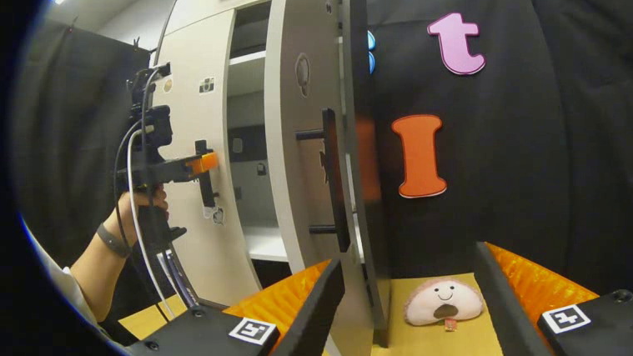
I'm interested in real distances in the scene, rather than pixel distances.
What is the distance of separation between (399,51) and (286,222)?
67.5 centimetres

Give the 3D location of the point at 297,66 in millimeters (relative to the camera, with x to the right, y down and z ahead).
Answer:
(-23, -112, 225)

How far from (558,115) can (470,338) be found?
70.1 cm

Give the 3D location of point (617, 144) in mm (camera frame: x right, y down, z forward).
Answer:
(675, -60, 311)

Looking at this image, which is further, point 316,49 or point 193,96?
point 193,96

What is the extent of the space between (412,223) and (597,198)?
1.759 ft

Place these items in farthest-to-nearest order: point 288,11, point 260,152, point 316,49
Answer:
point 260,152, point 316,49, point 288,11

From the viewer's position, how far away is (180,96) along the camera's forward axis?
52.3cm

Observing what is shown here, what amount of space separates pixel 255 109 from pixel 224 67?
0.215 metres

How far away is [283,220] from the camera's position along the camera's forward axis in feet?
0.689

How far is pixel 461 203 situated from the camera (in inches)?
25.57

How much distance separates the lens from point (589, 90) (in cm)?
36.4

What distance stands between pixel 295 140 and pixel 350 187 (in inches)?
8.33

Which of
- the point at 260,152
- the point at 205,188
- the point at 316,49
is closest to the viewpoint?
the point at 316,49

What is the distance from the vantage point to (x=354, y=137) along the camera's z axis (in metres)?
0.399

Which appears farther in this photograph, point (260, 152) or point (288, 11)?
point (260, 152)

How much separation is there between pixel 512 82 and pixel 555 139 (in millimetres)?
222

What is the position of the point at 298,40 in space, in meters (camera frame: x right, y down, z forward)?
(-0.026, -0.143, 0.223)

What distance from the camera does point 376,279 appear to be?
17.38 inches

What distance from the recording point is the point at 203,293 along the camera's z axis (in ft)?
1.906

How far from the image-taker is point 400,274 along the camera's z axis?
2.511ft

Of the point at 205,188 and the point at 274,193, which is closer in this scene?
the point at 274,193

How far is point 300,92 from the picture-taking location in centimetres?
23.5
